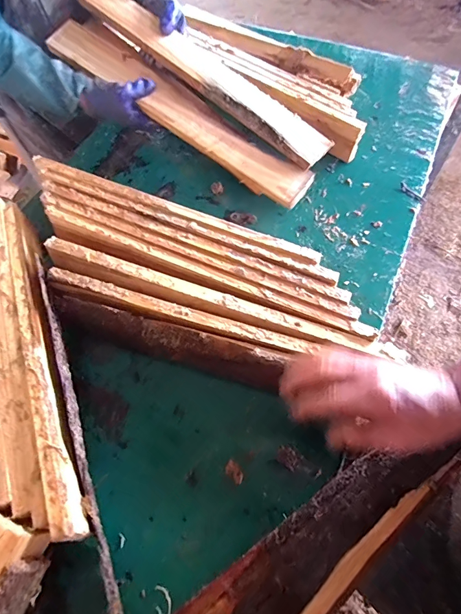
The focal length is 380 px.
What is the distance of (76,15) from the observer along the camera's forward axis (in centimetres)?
71.5

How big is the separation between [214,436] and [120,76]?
2.098 ft

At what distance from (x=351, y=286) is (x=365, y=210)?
6.25 inches

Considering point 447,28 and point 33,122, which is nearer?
point 33,122

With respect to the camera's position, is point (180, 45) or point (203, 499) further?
point (180, 45)

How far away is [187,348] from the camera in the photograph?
0.497 metres

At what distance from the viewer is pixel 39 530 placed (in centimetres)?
39.7

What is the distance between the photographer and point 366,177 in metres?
0.700

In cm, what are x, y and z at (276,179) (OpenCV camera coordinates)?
(7.8, -21.8, 64.3)

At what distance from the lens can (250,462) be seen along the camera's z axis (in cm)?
47.5

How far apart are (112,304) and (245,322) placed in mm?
177

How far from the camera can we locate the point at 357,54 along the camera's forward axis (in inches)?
34.76

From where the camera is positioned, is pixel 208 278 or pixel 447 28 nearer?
pixel 208 278

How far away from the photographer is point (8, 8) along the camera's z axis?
2.135ft

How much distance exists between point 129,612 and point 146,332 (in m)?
0.305

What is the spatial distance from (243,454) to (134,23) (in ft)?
2.516

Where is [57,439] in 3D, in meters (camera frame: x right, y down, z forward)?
(-0.192, 0.147, 0.426)

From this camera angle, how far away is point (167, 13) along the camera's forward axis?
27.02 inches

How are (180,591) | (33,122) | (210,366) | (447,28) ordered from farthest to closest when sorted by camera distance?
1. (447,28)
2. (33,122)
3. (210,366)
4. (180,591)

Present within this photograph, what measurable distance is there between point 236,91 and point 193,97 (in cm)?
8.2

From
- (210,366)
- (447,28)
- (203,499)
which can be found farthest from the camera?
(447,28)

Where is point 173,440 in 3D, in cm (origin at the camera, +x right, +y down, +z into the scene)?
(-7.4, 17.4, 49.6)

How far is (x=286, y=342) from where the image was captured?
46.8 centimetres
